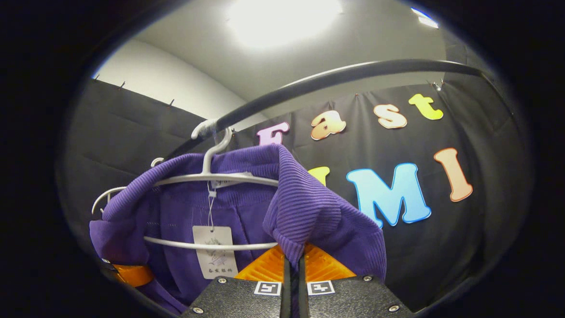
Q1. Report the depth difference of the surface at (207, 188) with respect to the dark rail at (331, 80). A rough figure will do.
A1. ~39 mm

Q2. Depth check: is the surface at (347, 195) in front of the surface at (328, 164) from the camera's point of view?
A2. yes

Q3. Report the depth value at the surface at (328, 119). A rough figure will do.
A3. ~924 mm

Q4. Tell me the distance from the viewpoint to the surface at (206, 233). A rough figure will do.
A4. ~144 mm

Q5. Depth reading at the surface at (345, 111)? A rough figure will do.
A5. ~889 mm

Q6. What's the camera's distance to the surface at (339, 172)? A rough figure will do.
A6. ~682 mm

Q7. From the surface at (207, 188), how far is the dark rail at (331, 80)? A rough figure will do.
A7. ~194 mm

